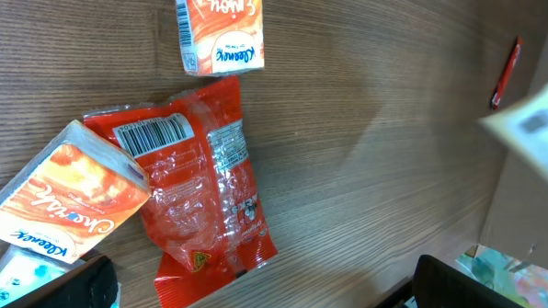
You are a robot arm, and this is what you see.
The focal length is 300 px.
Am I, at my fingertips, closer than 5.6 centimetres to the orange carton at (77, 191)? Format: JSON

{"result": false}

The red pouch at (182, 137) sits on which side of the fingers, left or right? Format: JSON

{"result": "left"}

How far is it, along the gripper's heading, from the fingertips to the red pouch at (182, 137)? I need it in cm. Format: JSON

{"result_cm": 11}

